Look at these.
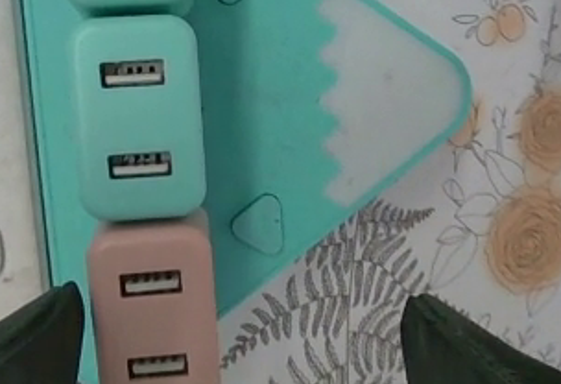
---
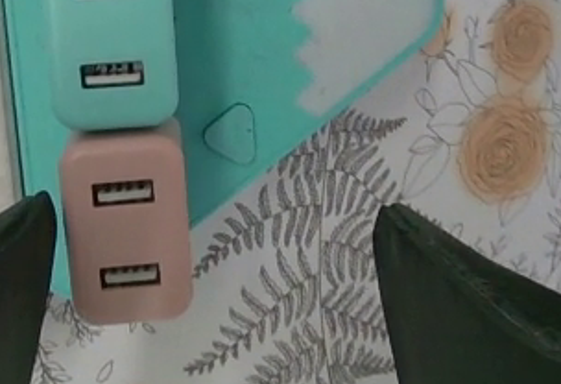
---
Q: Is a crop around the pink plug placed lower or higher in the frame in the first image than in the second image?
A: lower
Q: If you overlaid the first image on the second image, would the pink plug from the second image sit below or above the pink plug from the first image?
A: above
